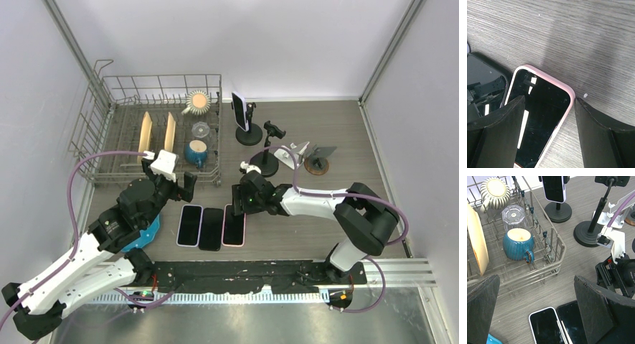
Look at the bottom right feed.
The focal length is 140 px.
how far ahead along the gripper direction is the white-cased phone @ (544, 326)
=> ~0.013 metres.
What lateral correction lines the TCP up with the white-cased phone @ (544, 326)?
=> Right by 0.017 metres.
